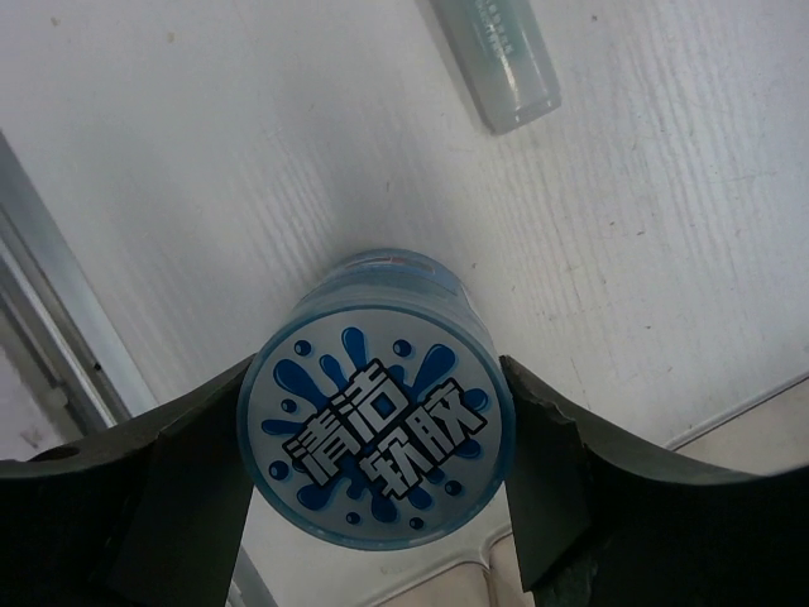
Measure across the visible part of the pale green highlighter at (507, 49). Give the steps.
Actual size: about 2.7 cm
Edges: (460, 70), (540, 35)
Apparent size = sqrt((540 - 460)^2 + (70 - 35)^2) = 87 px
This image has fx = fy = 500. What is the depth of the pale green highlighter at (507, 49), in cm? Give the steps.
Depth = focal length * actual size / apparent size = 500 * 2.7 / 87 = 15.5 cm
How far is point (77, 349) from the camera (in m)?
0.192
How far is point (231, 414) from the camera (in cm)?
10.8
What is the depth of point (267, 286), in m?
0.178
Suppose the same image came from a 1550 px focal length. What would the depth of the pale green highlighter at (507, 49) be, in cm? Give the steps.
Depth = focal length * actual size / apparent size = 1550 * 2.7 / 87 = 48.1 cm
